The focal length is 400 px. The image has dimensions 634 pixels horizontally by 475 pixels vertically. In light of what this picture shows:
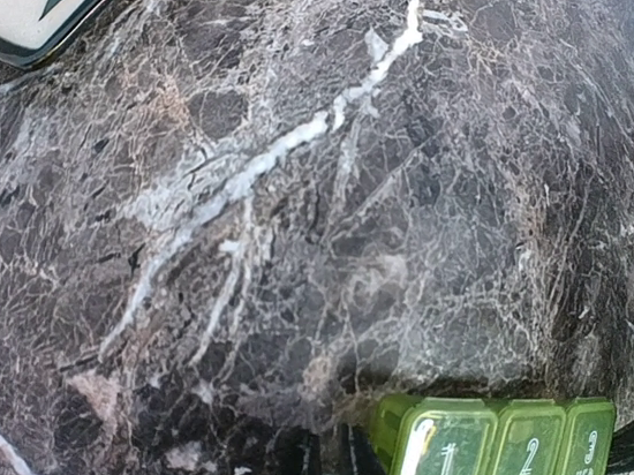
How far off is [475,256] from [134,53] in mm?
126

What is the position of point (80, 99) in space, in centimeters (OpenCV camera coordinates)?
(-7.0, -4.1, 9.8)

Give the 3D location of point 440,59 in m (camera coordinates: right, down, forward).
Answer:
(0.045, -0.065, 0.130)

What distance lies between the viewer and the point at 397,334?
11.1 cm

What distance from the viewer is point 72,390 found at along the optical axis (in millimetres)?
87

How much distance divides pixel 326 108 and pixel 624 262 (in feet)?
0.48

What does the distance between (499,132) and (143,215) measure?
0.403 feet

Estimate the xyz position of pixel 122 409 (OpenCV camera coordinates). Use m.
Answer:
(-0.052, 0.046, 0.090)

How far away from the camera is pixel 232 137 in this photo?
108 millimetres

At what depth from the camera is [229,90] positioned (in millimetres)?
110

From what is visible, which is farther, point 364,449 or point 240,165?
point 240,165

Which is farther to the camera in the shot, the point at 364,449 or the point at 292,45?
the point at 292,45

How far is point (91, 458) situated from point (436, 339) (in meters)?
0.11

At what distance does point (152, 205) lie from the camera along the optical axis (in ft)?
0.33

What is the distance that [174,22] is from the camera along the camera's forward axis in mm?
108

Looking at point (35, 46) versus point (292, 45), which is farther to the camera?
point (292, 45)

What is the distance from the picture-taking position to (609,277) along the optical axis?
13.8cm

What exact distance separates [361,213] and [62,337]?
9.1cm

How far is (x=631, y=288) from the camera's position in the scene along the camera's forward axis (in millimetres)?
141

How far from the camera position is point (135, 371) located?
0.304 ft

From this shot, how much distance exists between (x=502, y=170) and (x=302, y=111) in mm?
73
